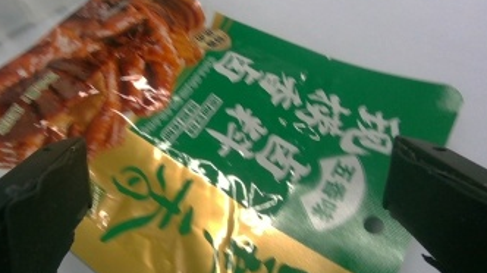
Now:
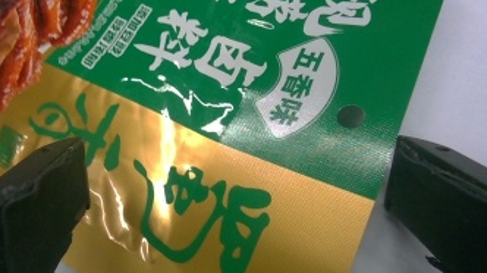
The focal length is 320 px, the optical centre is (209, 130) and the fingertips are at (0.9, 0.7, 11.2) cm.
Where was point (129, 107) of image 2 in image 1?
[201, 184]
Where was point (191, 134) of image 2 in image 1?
[250, 214]
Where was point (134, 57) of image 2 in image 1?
[206, 140]
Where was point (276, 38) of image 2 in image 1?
[319, 147]
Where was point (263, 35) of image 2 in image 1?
[309, 142]
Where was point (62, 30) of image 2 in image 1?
[143, 102]
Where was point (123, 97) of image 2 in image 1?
[197, 174]
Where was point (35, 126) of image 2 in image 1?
[118, 185]
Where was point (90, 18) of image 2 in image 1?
[169, 96]
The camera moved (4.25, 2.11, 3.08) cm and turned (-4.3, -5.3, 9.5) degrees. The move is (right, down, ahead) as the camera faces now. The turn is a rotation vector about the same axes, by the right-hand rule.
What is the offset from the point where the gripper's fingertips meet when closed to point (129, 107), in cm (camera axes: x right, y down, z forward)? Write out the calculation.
Match in image 1: (201, 184)
Lens distortion: small
Without the rotation = (201, 184) rotated by (4.3, 5.3, -9.5) degrees = (237, 158)
Shift in x = 237 - 129 = 108 px
Pixels from centre = 237 - 209 = 28 px
Depth = (focal length * move right - pixels from centre * move ahead) / shift = (320 * 4.25 - 28 * 3.08) / 108 = (1360 - 86.24) / 108 = 1273.76 / 108 = 11.8 cm
Right of the camera = (x - centre x) * depth / focal length = (129 - 209) * 11.8 / 320 = -3.0 cm
Down from the camera = (y - centre y) * depth / focal length = (107 - 130) * 11.8 / 320 = -0.8 cm
Offset = (right, down, depth) - fingertips = (-3.0, -0.8, 11.8) - (0.9, 0.7, 11.2) = (-3.9, -1.5, 0.6) cm
Between the fingers? maybe
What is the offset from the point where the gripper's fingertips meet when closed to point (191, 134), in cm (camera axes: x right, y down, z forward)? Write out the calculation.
Match in image 1: (250, 214)
Lens distortion: small
Without the rotation = (250, 214) rotated by (4.3, 5.3, -9.5) degrees = (291, 180)
Shift in x = 291 - 191 = 100 px
Pixels from centre = 291 - 209 = 82 px
Depth = (focal length * move right - pixels from centre * move ahead) / shift = (320 * 4.25 - 82 * 3.08) / 100 = (1360 - 252.56) / 100 = 1107.44 / 100 = 11.1 cm
Right of the camera = (x - centre x) * depth / focal length = (191 - 209) * 11.1 / 320 = -0.6 cm
Down from the camera = (y - centre y) * depth / focal length = (134 - 130) * 11.1 / 320 = 0.1 cm
Offset = (right, down, depth) - fingertips = (-0.6, 0.1, 11.1) - (0.9, 0.7, 11.2) = (-1.5, -0.6, -0.1) cm
Between the fingers? yes
